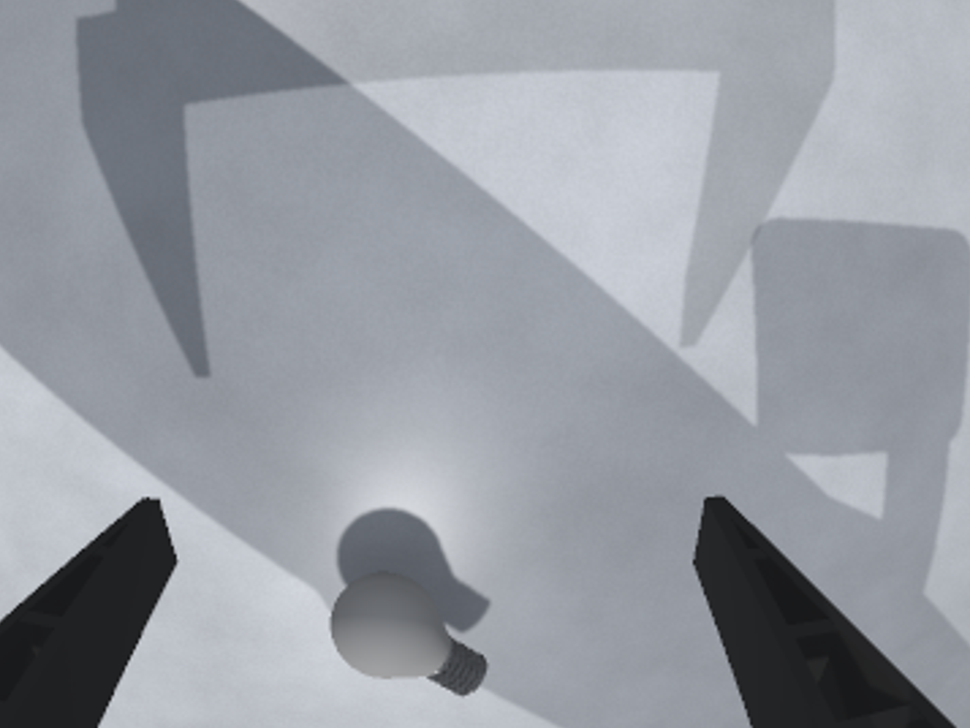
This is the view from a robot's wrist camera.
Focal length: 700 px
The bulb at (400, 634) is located 37 millimetres from the end effector's fingertips.
